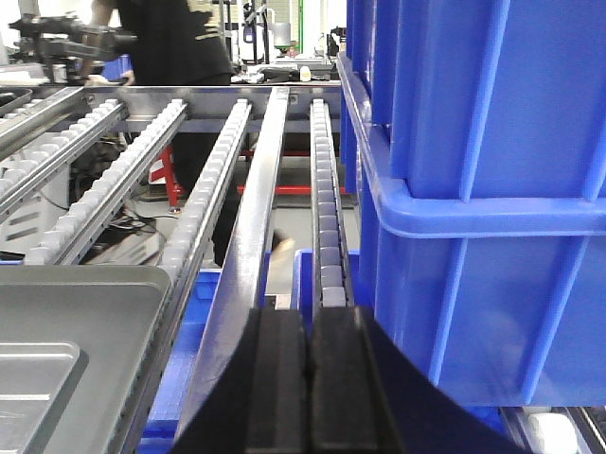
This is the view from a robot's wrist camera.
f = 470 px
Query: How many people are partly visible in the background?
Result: One person
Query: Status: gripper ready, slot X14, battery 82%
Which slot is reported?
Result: Slot X14
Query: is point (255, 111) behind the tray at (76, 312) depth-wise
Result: Yes
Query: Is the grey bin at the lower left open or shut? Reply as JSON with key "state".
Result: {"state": "open"}
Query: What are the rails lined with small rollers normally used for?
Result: They let boxes or bins slide along easily.
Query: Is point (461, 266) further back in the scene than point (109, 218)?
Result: No
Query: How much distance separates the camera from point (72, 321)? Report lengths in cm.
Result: 40.6
